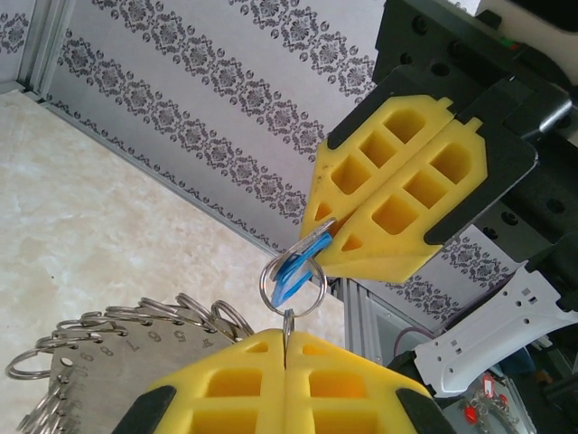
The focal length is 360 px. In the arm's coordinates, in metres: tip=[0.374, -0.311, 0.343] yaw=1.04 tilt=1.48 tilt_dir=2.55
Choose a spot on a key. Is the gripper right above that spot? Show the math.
Key: at (293, 267)
Where the gripper would land: below the image
Error right in the image: about -0.005 m
Error up in the image: about 0.018 m
Image right, in the arm's axes = (cos(yaw), sin(yaw)) = (cos(1.04), sin(1.04)) = (0.506, 0.862)
Image up, in the arm's axes = (-sin(yaw), cos(yaw)) = (-0.862, 0.506)
Move = error right * image right + error up * image up = -0.005 * (0.506, 0.862) + 0.018 * (-0.862, 0.506) = (-0.018, 0.005) m
Target = tip + move = (0.374, -0.311) + (-0.018, 0.005) = (0.356, -0.306) m
Length of the move = sqrt((-0.018)^2 + 0.005^2) = 0.019 m
Lined up (within 0.02 m)? 0.019 < 0.02, so yes
